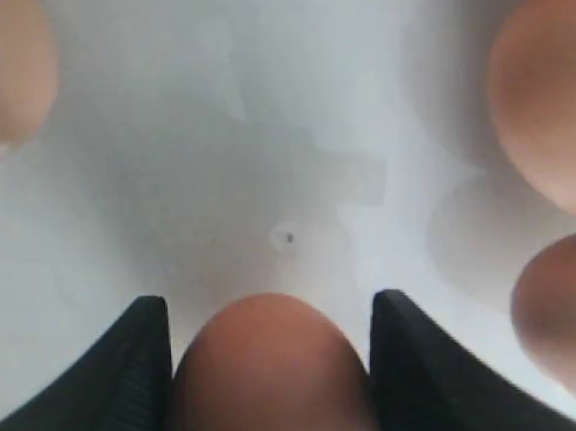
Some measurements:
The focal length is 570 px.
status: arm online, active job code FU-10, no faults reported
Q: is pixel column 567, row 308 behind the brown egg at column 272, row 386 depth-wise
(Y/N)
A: Y
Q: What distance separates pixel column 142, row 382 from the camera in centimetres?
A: 9.7
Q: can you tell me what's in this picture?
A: it's a close-up of several smooth, rounded, brownish-orange objects that look like eggs on a pale surface, with two dark gripper fingers at the bottom on either side of one of them.
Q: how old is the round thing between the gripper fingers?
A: can't tell its age from a photo.
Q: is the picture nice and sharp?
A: no, it's pretty soft and blurry.
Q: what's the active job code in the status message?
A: the active job code is FU-10.
